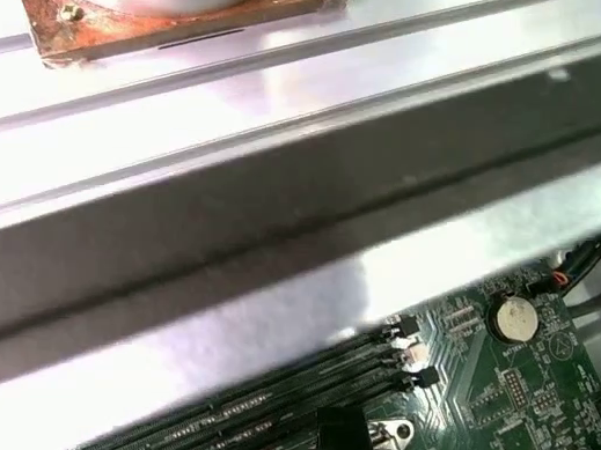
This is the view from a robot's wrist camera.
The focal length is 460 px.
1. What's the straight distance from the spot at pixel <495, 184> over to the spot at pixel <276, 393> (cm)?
15 centimetres
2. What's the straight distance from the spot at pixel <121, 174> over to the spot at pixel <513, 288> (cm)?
19 centimetres
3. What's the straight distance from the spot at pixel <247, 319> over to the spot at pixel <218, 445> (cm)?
15 centimetres
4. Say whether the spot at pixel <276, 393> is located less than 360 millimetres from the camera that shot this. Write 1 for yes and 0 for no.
1
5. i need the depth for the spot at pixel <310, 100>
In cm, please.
24 centimetres
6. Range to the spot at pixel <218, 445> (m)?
0.17 metres
